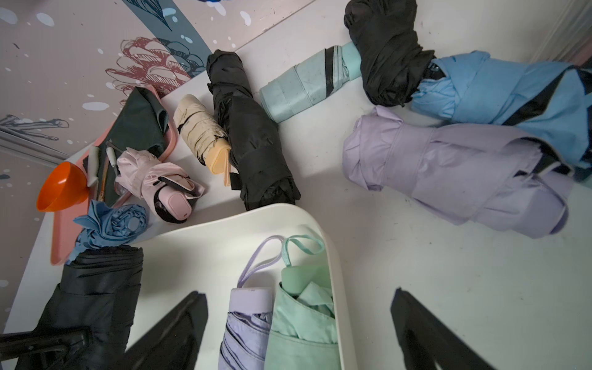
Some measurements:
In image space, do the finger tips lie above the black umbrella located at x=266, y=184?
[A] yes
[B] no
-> B
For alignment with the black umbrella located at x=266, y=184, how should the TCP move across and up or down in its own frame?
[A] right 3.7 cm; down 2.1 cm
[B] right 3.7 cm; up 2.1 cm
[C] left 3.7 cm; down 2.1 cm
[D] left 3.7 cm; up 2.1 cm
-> C
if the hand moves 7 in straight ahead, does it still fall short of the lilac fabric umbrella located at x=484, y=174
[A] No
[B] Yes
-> A
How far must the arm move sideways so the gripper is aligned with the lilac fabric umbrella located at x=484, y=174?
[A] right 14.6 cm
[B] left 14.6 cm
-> A
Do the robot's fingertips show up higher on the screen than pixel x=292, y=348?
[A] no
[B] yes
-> B
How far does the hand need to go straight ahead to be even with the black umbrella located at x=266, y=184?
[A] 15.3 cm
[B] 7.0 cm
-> A
